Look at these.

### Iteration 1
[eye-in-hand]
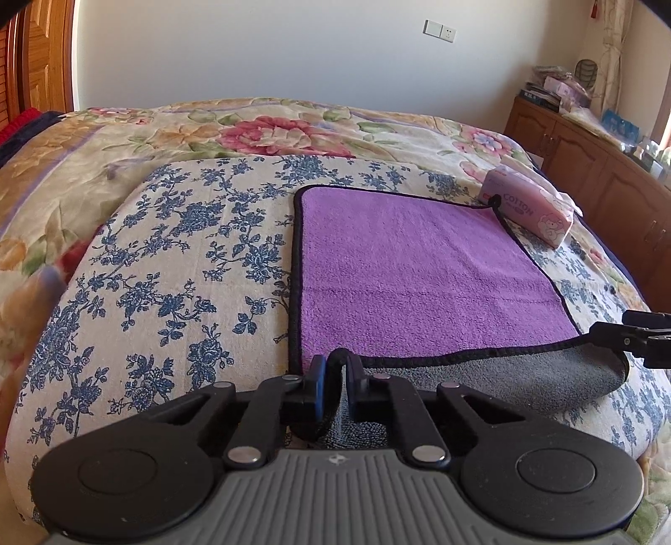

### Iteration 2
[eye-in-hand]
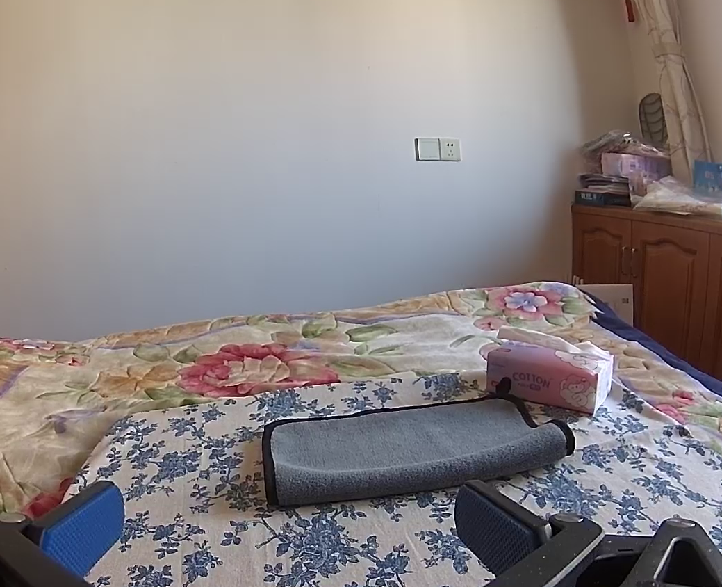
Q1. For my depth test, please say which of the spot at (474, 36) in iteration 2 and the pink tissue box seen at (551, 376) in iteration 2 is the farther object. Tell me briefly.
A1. That's the spot at (474, 36) in iteration 2.

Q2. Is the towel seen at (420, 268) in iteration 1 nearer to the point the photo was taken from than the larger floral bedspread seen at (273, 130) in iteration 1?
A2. yes

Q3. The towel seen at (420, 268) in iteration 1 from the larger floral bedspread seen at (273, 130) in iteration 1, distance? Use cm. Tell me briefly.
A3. Around 46.0cm, point to point.

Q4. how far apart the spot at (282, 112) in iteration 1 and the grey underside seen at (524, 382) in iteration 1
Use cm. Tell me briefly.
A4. It comes to 69.3cm.

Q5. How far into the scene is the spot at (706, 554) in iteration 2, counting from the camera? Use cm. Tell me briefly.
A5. Looks like 7.3cm.

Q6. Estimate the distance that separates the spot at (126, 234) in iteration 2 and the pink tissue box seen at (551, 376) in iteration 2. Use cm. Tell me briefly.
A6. approx 145.6cm

